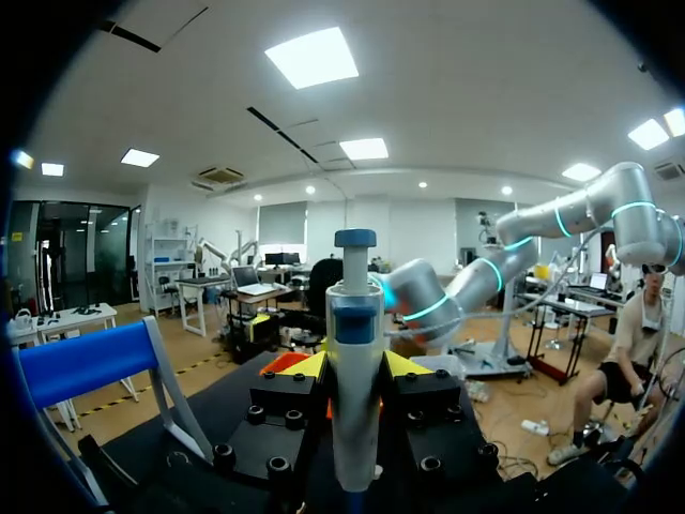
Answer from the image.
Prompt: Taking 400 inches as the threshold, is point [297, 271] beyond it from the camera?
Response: Nope

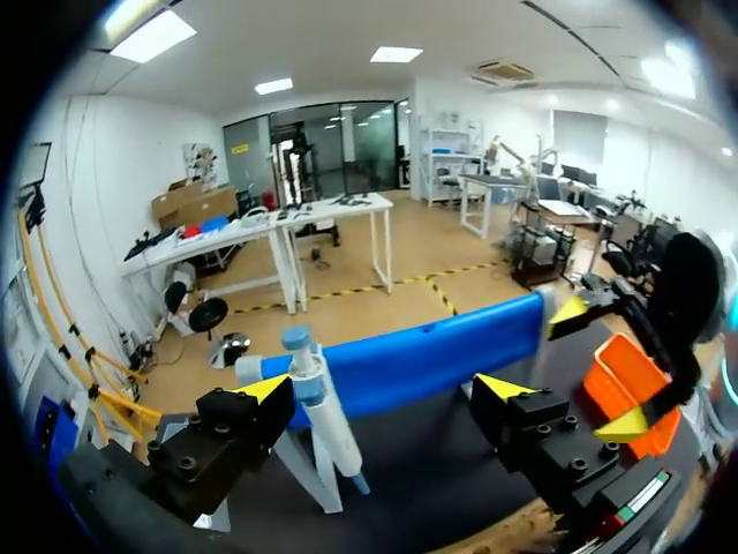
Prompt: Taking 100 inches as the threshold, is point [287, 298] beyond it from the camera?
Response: Nope

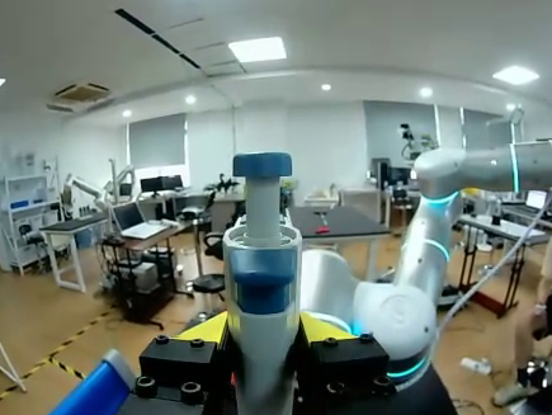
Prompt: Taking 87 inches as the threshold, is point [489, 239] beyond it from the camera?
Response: Yep

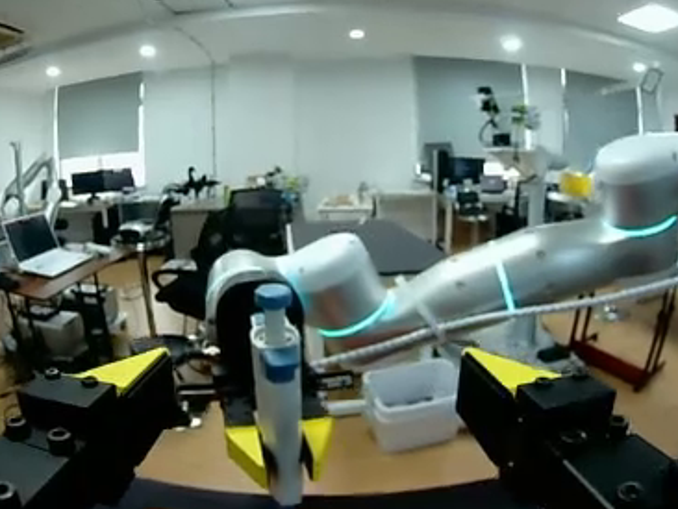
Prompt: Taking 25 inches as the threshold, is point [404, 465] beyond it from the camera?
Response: Yep

